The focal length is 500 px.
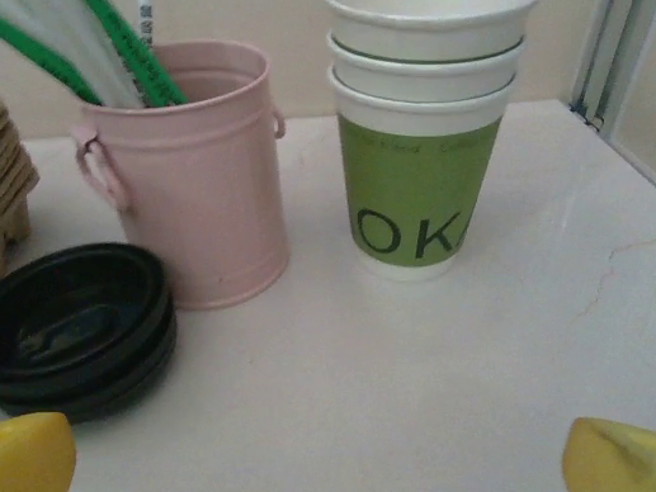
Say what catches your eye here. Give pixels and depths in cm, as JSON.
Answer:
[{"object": "takeout coffee", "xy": [423, 150], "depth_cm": 22.2}]

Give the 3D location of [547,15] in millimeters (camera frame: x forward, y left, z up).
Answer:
(467, -201, 211)

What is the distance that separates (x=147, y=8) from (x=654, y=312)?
30.5 cm

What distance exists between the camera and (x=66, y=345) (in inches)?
8.43

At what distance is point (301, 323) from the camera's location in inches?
10.26

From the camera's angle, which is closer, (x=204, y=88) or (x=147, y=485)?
(x=147, y=485)

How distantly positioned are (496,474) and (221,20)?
0.415 metres

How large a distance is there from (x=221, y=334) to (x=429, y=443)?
4.57 inches

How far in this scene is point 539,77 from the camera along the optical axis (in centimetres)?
50.2

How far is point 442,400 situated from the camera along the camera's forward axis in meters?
0.222

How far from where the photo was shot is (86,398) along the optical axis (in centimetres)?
19.4

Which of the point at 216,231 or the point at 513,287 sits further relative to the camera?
the point at 513,287

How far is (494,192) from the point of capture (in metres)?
0.354

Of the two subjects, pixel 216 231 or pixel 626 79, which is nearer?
pixel 216 231

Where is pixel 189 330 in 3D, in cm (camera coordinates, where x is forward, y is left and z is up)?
(25.9, 7.3, -4.4)

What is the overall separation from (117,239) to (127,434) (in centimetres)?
15.1

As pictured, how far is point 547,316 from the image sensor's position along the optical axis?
0.259m

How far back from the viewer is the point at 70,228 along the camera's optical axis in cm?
33.5
